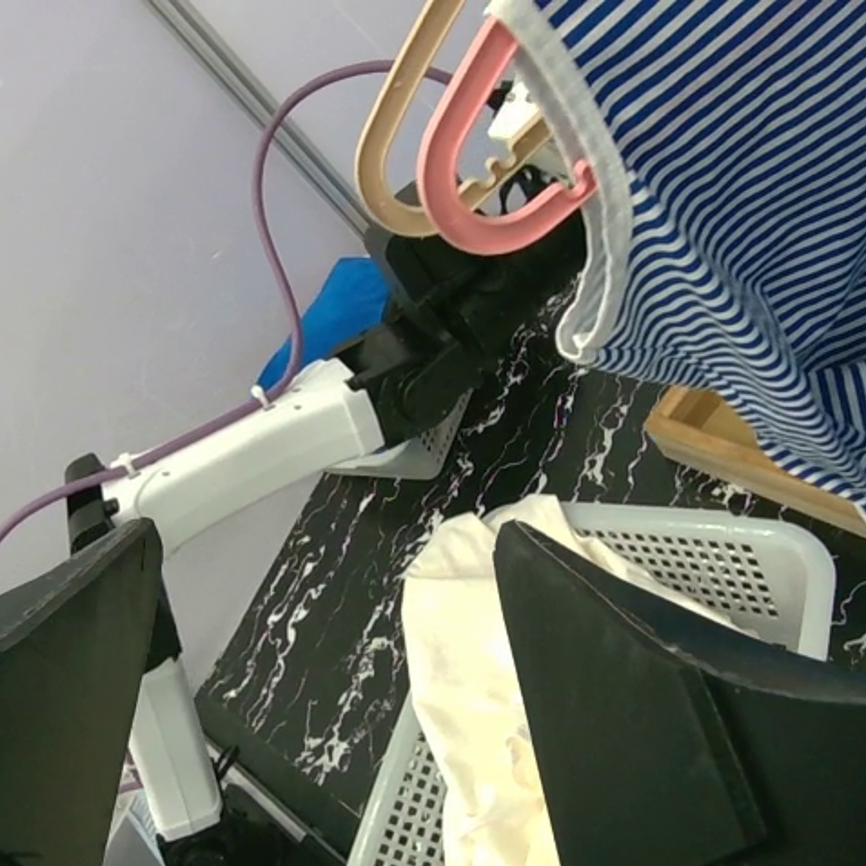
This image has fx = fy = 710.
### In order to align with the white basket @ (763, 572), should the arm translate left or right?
Right

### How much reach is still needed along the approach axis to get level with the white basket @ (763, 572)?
0.154 meters

